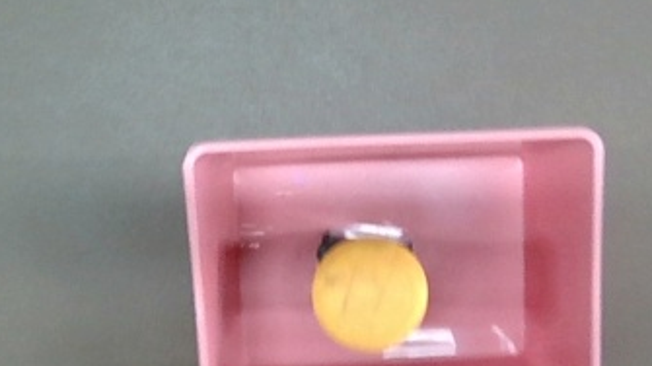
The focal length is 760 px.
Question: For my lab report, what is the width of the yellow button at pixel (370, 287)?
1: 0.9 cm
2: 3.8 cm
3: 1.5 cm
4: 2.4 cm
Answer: 2: 3.8 cm

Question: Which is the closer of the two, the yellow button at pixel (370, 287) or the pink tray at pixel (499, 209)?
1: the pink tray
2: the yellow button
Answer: 2: the yellow button

